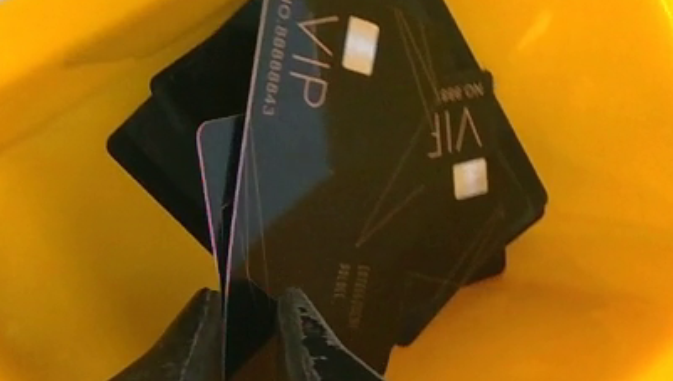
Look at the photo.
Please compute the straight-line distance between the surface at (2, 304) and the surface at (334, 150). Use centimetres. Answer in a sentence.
The segment joining the surface at (2, 304) and the surface at (334, 150) has a length of 8.6 cm.

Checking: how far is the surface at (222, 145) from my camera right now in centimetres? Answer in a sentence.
The range from the camera to the surface at (222, 145) is 14.0 cm.

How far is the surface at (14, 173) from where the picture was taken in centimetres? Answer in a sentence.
The distance between the lens and the surface at (14, 173) is 16.3 cm.

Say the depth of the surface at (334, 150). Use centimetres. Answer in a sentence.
Along the camera's viewing axis, the surface at (334, 150) is 14.9 cm out.

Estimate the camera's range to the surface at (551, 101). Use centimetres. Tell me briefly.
The surface at (551, 101) is at a depth of 17.7 cm.

